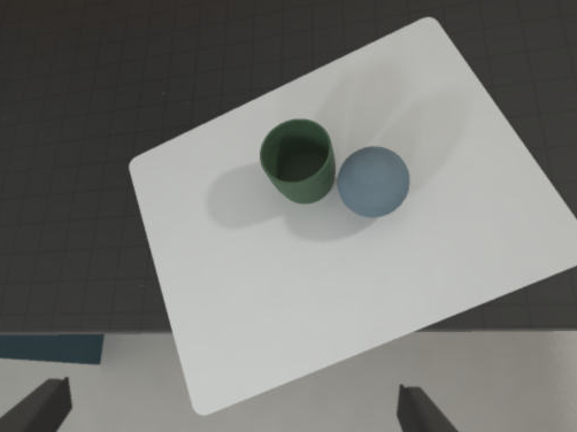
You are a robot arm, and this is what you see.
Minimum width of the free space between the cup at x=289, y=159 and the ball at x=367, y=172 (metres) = 0.007 m
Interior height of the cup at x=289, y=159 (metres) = 0.058 m
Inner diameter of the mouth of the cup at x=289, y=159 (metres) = 0.064 m
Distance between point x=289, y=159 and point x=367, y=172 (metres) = 0.117 m
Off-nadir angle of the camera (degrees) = 24 degrees
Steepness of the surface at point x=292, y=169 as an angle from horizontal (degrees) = 1 degree
